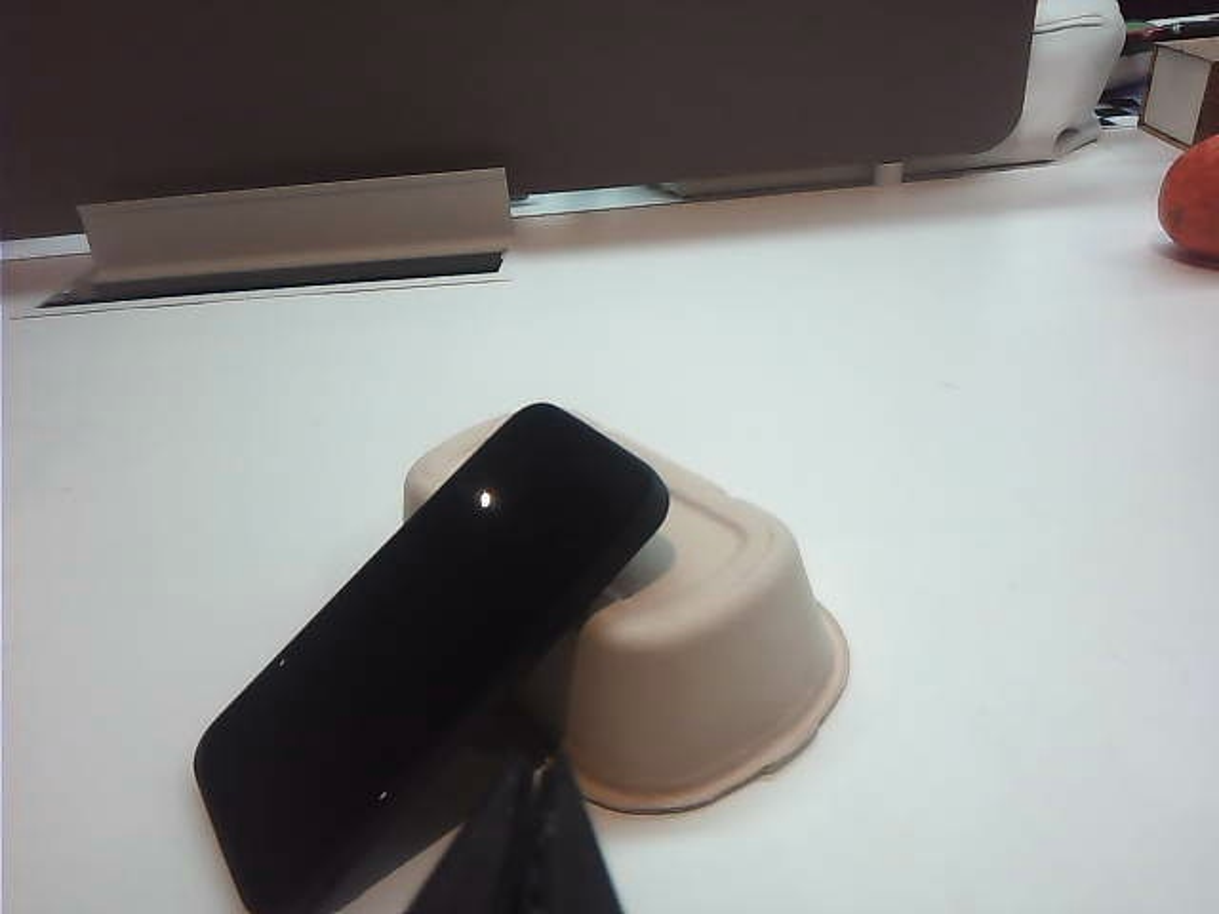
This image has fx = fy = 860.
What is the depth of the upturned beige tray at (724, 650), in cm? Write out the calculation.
Actual size ≈ 10.3 cm
Edge pixels: (646, 812), (740, 501)
Size in pixels = √((740 - 646)² + (812 - 501)²) = 325 px
Depth = focal length × actual size / size in pixels = 860 × 10.3 / 325 = 27.3 cm
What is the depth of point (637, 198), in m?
0.80
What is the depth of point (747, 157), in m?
0.74
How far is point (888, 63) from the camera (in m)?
0.70
